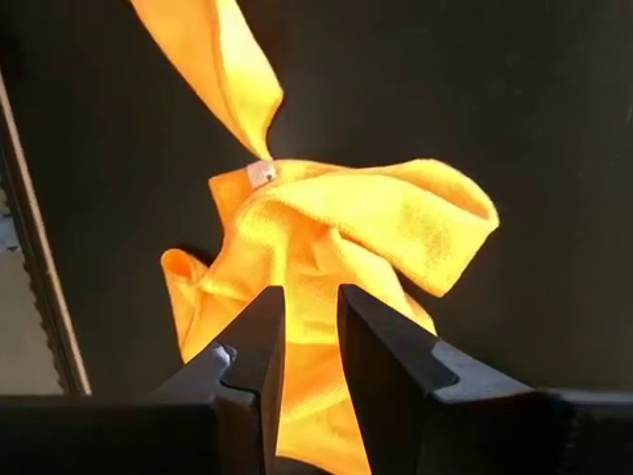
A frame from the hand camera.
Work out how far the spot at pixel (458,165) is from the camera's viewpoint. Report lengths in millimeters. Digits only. 320
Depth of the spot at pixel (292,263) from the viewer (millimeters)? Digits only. 295
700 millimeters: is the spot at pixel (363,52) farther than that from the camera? No
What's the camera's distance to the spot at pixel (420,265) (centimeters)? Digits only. 29.6
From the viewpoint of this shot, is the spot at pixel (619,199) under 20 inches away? Yes
